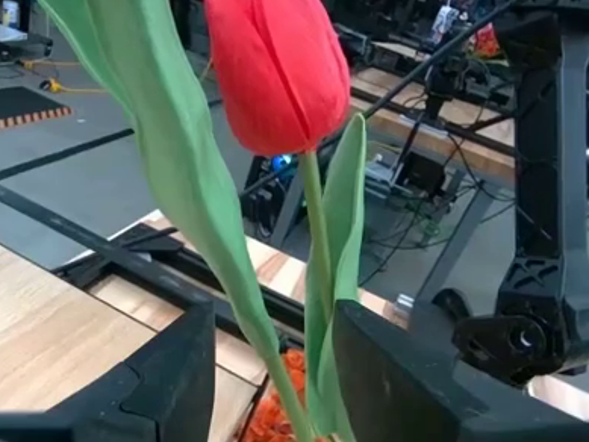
[request] Which is further off, the spot at (320, 417) or the spot at (56, 192)? Reply in plain English.
[reply] As for the spot at (320, 417) and the spot at (56, 192), the farther away is the spot at (56, 192).
[request] Which lies at a shorter distance from the camera: the spot at (153, 318) or the spot at (205, 238)? Reply in plain English.
[reply] Between the spot at (205, 238) and the spot at (153, 318), the nearer to the camera turns out to be the spot at (205, 238).
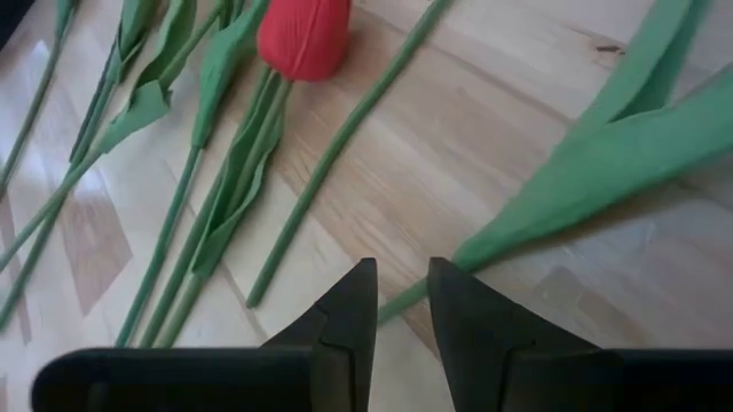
[request] Which is further off, the spot at (505, 155) or the spot at (622, 271)? Reply in plain English.
[reply] As for the spot at (505, 155) and the spot at (622, 271), the farther away is the spot at (505, 155).
[request] Which lies at a shorter distance from the camera: the spot at (94, 192) or the spot at (537, 251)? Reply in plain English.
[reply] Between the spot at (537, 251) and the spot at (94, 192), the nearer to the camera turns out to be the spot at (537, 251).
